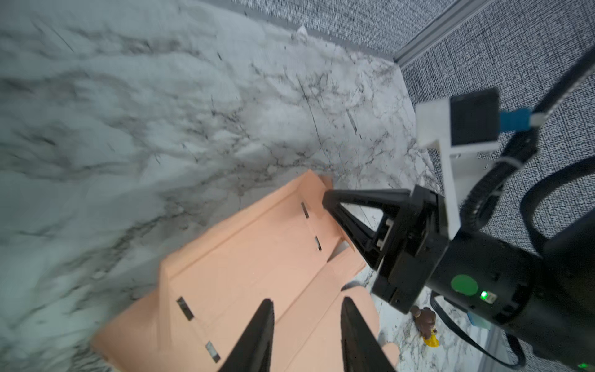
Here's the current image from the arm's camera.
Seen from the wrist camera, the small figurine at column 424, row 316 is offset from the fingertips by 19.6 cm to the right.
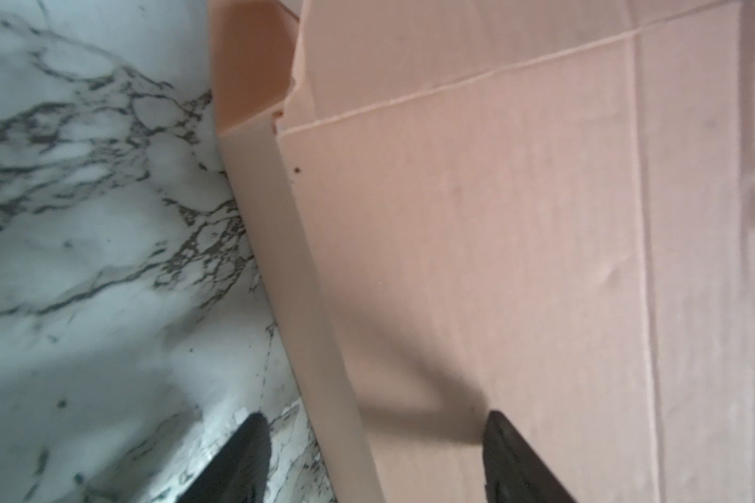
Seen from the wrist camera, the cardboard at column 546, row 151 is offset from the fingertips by 3.8 cm to the right.
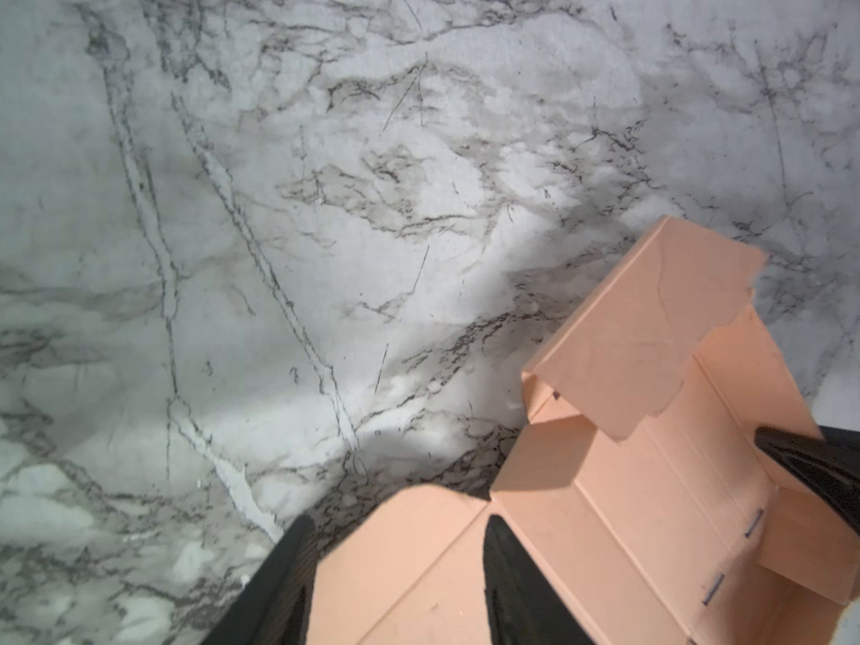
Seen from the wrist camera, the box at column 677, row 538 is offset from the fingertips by 15.0 cm to the right.
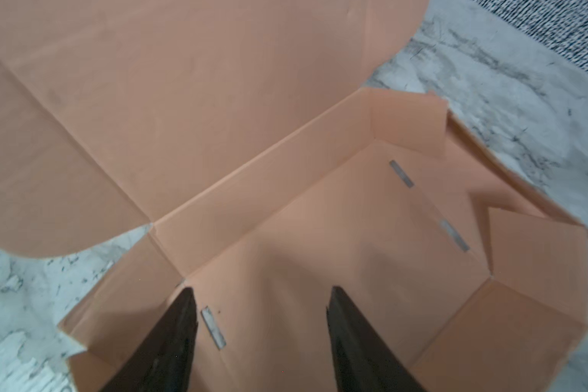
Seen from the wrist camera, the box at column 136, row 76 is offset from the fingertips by 4.1 cm to the left.
